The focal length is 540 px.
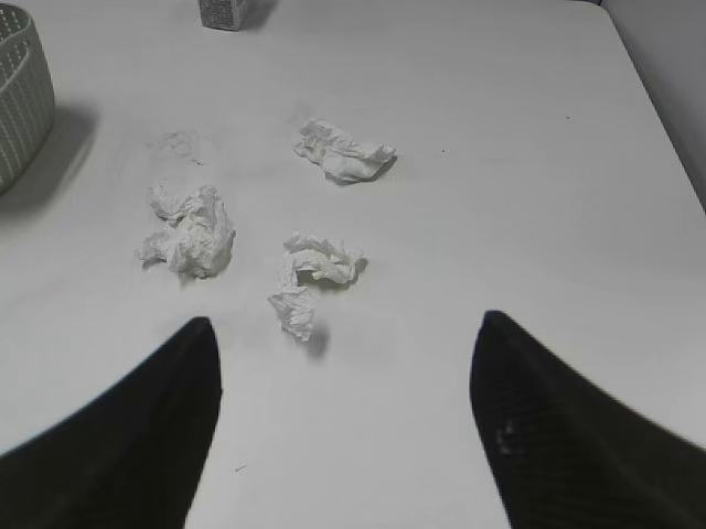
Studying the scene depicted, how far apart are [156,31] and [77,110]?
15.0 cm

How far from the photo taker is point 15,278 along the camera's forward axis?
0.364 meters

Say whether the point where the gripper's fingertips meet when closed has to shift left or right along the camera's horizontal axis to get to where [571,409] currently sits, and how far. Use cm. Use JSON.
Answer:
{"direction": "right", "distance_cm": 3.3}

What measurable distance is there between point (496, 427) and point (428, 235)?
0.973 feet

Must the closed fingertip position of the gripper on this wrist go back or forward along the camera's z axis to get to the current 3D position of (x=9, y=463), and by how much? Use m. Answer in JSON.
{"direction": "back", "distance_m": 0.053}

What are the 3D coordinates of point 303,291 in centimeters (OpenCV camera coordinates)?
(-3.1, 2.9, 32.9)

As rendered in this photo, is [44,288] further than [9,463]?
Yes

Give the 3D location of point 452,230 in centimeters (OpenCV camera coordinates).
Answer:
(7.2, -1.0, 40.2)

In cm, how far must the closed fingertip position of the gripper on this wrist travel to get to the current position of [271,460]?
19.4

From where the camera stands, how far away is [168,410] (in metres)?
0.089

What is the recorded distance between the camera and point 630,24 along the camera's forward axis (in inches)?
24.01

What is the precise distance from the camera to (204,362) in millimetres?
108

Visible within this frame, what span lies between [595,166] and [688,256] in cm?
10.4

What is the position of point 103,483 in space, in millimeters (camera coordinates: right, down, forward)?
(-30, 29, 66)

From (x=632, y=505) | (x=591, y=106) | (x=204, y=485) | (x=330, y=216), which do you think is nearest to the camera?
(x=632, y=505)

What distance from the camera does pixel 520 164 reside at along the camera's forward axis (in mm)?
454

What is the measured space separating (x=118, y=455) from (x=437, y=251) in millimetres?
331

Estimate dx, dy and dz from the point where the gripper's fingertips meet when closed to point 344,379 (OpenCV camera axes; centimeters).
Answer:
(-0.5, 5.5, 20.0)

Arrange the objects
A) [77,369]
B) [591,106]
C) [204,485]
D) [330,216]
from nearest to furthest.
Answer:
1. [204,485]
2. [77,369]
3. [330,216]
4. [591,106]

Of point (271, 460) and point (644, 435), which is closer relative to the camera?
point (644, 435)

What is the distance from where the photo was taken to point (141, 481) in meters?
0.079

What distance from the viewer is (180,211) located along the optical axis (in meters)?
0.402

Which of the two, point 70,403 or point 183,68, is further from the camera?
point 183,68

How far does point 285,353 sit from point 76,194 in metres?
0.219

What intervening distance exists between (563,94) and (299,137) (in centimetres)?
25.8

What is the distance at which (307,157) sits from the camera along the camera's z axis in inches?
17.90

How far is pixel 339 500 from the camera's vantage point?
27.5 centimetres
